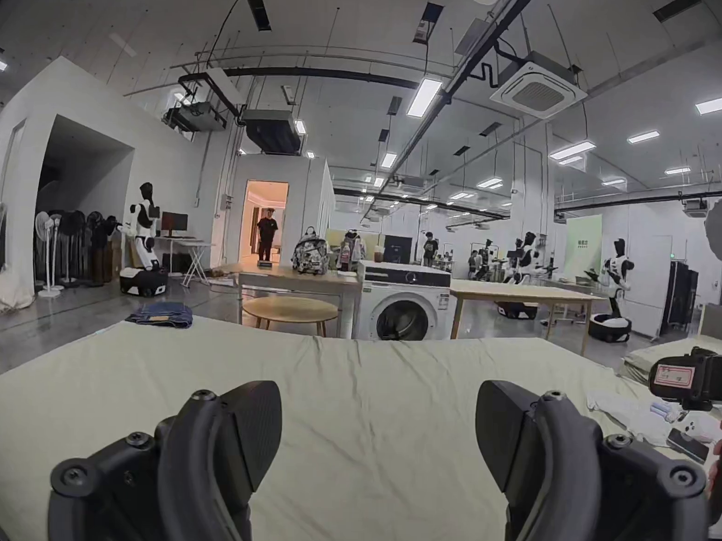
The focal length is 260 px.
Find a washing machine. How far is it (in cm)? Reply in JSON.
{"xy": [404, 301], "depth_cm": 169.1}
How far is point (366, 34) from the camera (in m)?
3.909
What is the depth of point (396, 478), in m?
0.362
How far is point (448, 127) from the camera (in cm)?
766.6
